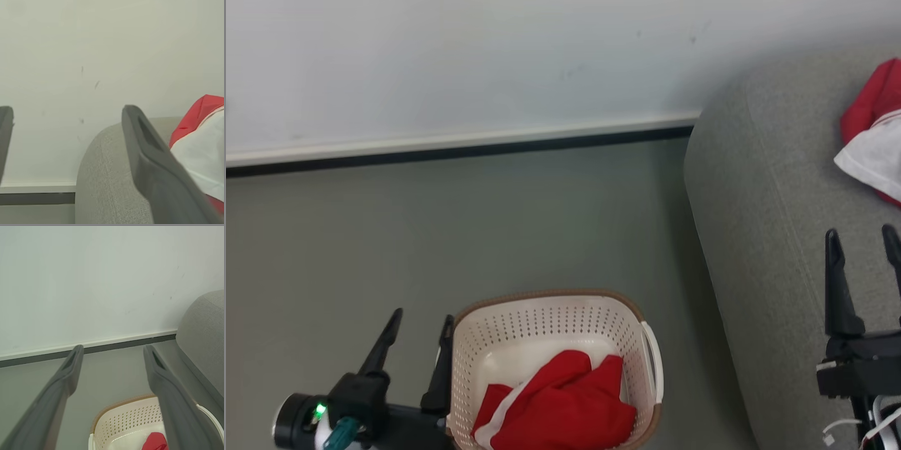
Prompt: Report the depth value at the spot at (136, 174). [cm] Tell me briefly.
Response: Approximately 9.5 cm.

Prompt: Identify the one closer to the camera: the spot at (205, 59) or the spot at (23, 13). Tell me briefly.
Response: Looks like the spot at (23, 13).

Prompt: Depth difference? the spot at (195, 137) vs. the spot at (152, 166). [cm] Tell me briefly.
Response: Roughly 21.4 cm.

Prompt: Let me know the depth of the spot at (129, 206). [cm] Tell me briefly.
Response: Approximately 33.1 cm.

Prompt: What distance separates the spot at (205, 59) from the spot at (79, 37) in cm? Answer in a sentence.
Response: My estimate is 27.1 cm.

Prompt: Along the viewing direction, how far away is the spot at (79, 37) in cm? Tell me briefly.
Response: Estimated at 55.1 cm.

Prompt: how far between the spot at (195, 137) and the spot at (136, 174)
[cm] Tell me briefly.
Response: Approximately 22.1 cm.

